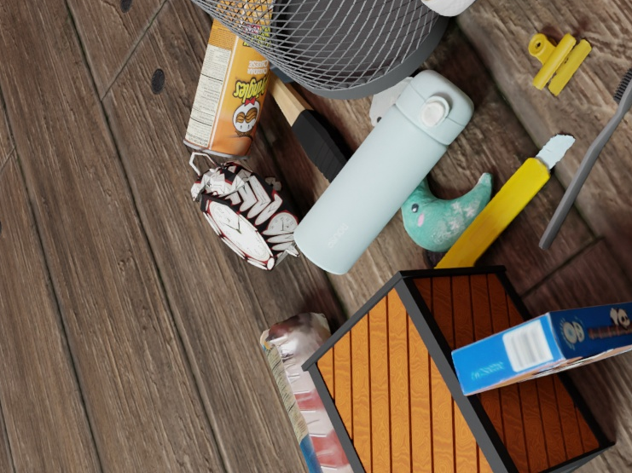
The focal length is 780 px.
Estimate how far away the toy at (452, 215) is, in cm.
73.0
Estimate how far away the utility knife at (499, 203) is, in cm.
67.8
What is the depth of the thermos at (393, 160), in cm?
72.5
